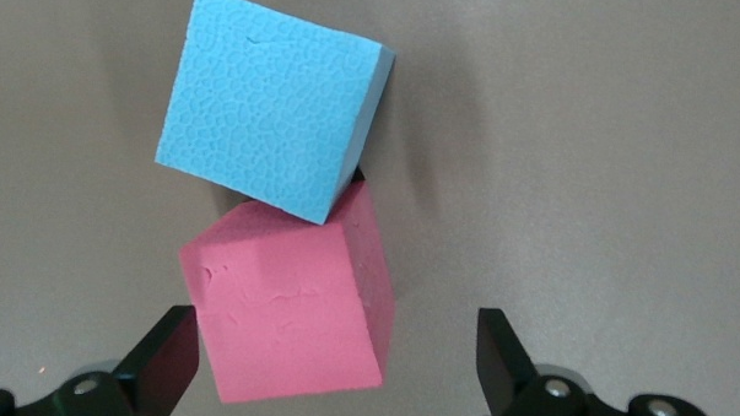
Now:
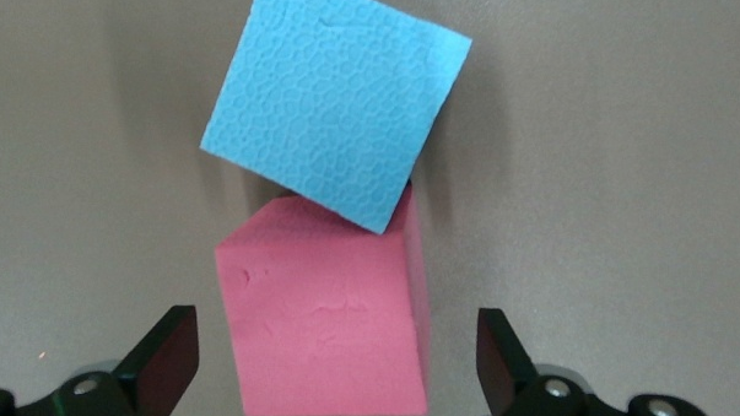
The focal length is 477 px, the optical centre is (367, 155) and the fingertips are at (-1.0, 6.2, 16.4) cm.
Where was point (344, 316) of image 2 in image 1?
[299, 303]
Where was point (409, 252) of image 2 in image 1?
[355, 239]
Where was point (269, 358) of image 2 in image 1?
[236, 347]
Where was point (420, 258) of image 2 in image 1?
[374, 243]
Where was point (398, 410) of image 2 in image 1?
[356, 384]
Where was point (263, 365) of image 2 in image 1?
[231, 353]
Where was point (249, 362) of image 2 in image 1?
[219, 351]
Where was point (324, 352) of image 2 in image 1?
[285, 337]
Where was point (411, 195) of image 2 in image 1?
[363, 186]
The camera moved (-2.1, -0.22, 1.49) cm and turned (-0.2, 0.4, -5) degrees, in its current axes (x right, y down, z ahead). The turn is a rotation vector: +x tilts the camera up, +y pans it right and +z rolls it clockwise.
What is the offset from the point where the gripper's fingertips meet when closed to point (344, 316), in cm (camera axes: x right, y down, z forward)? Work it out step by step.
Match in image 1: (299, 303)
Lens distortion: small
With the camera's turn undone = (299, 303) rotated by (0.2, -0.4, 5) degrees = (283, 295)
Disparity in x = 283 - 344 = -61 px
Pixels from centre = 283 - 367 = -84 px
Depth = (focal length * move right - pixels from centre * move ahead) / disparity = (477 * (-2.1) - (-84) * 1.49) / (-61) = (-1001.7 - (-125.16)) / (-61) = -876.54 / (-61) = 14.4 cm
Right of the camera = (x - centre x) * depth / focal length = (344 - 367) * 14.4 / 477 = -0.7 cm
Down from the camera = (y - centre y) * depth / focal length = (316 - 155) * 14.4 / 477 = 4.9 cm
From the fingertips = (right, down, depth) - fingertips = (-0.7, 4.9, 14.4) - (-1.0, 6.2, 16.4) = (0.3, -1.3, -2.0) cm
Between the fingers? maybe
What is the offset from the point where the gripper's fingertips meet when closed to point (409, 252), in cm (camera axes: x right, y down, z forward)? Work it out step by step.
Match in image 1: (355, 239)
Lens distortion: small
With the camera's turn undone = (355, 239) rotated by (0.2, -0.4, 5) degrees = (344, 236)
Disparity in x = 344 - 409 = -65 px
Pixels from centre = 344 - 367 = -23 px
Depth = (focal length * move right - pixels from centre * move ahead) / disparity = (477 * (-2.1) - (-23) * 1.49) / (-65) = (-1001.7 - (-34.27)) / (-65) = -967.43 / (-65) = 14.9 cm
Right of the camera = (x - centre x) * depth / focal length = (409 - 367) * 14.9 / 477 = 1.3 cm
Down from the camera = (y - centre y) * depth / focal length = (252 - 155) * 14.9 / 477 = 3.0 cm
From the fingertips = (right, down, depth) - fingertips = (1.3, 3.0, 14.9) - (-1.0, 6.2, 16.4) = (2.3, -3.2, -1.5) cm
Between the fingers? no
